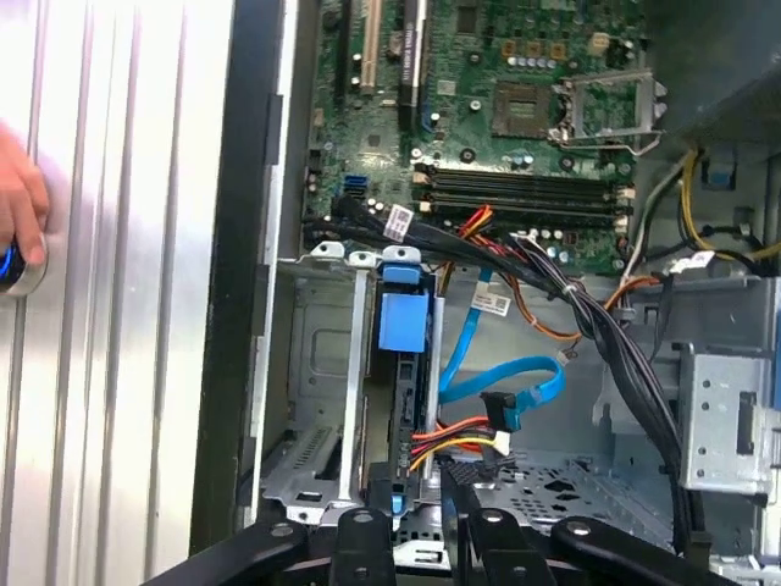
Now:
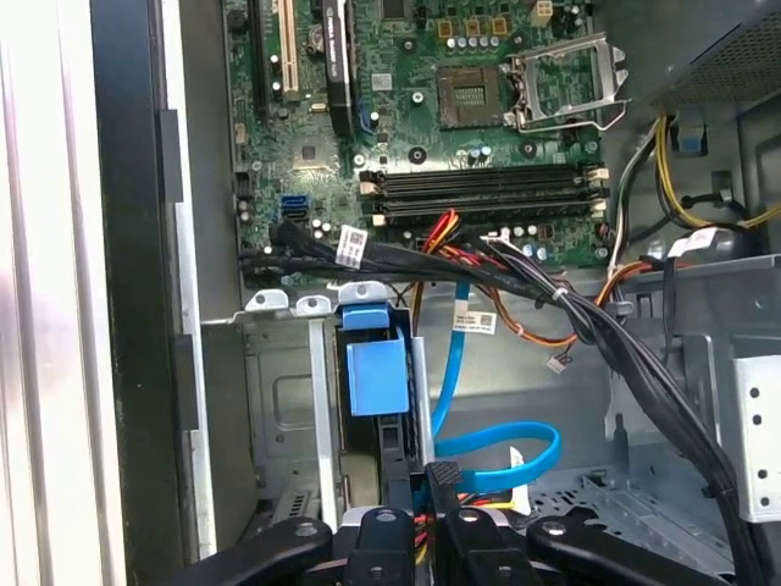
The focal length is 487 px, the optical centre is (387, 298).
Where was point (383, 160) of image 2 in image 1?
[437, 156]
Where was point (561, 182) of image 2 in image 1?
[592, 196]
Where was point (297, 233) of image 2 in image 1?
[355, 206]
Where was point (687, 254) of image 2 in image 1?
[686, 272]
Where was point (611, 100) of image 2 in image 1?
[648, 129]
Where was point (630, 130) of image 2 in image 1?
[663, 158]
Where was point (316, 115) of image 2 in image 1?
[385, 109]
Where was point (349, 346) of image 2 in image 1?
[385, 294]
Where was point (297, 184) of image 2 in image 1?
[359, 167]
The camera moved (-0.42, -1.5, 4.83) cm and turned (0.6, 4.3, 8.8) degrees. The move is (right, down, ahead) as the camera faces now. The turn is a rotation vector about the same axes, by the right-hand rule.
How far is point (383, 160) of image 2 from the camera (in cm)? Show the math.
Same point in image 1: (437, 156)
Lens distortion: small
Corrected for the turn = (437, 156) rotated by (-0.6, -4.3, -8.8) degrees = (379, 159)
Parallax in x = 379 - 383 = -4 px, too small to triangulate
Estimated depth ~ 31.7 cm
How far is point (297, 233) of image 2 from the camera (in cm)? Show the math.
Same point in image 1: (355, 206)
Lens distortion: small
Corrected for the turn = (355, 206) rotated by (-0.6, -4.3, -8.8) degrees = (305, 219)
Parallax in y = 219 - 233 = -14 px
Pixels from centre = 219 - 298 = -79 px
Depth = (focal length * move down - pixels from centre * move ahead) / parallax = (487 * (-1.5) - (-79) * 4.83) / (-14) = (-730.5 - (-381.57)) / (-14) = -348.93 / (-14) = 24.9 cm
